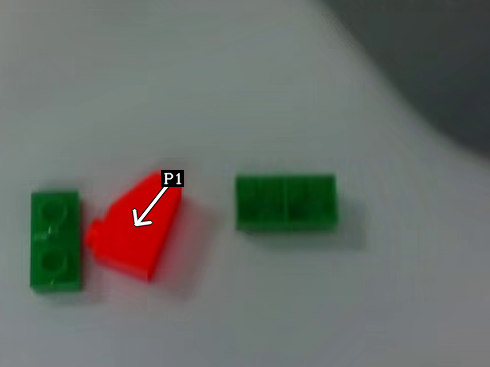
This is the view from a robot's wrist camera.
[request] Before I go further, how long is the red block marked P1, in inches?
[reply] 1.3 in, roughly.
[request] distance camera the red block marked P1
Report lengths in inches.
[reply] 8.5 in from the camera.
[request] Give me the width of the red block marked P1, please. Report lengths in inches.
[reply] It's about 0.9 in across.
